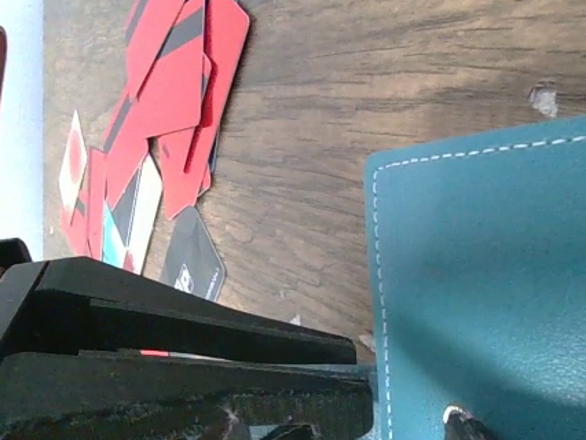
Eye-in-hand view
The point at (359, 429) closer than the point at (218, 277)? yes
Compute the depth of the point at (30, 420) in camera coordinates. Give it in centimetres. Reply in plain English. About 9.1 cm.
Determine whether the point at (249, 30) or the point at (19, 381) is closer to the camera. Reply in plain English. The closer one is the point at (19, 381).
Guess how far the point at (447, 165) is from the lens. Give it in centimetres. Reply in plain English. Looks like 9.6 cm.
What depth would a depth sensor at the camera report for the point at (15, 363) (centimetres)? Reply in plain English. It's about 10.3 cm away.
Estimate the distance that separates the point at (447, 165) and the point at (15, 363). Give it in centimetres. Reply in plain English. roughly 8.8 cm
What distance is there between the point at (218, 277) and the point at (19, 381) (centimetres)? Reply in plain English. Looks like 12.9 cm.
